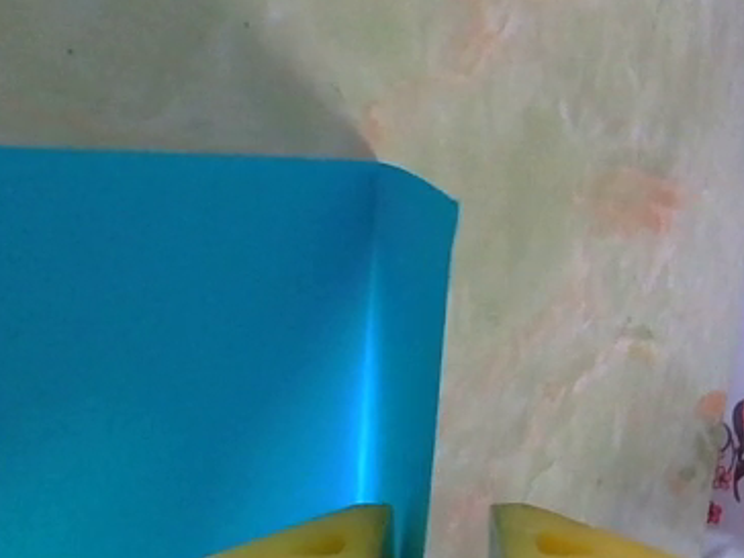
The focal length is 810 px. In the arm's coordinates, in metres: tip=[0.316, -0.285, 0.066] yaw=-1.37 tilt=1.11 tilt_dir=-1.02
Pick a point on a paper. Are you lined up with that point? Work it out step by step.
Paper: at (125, 387)
Going straight down, the gripper lands at: (140, 407)
Error right in the image ≈ -0.002 m
Error up in the image ≈ 0.004 m
Image right, in the arm's axes = (cos(yaw), sin(yaw)) = (cos(-1.37), sin(-1.37)) = (0.199, -0.980)
Image up, in the arm's axes = (-sin(yaw), cos(yaw)) = (0.980, 0.199)
Move = error right × image right + error up × image up = -0.002 × (0.199, -0.980) + 0.004 × (0.980, 0.199) = (0.004, 0.003) m
Target = tip + move = (0.316, -0.285) + (0.004, 0.003) = (0.320, -0.282) m
Distance to move = √(0.004² + 0.003²) = 0.005 m
Lined up (within 0.02 m)? 0.005 < 0.02, so yes
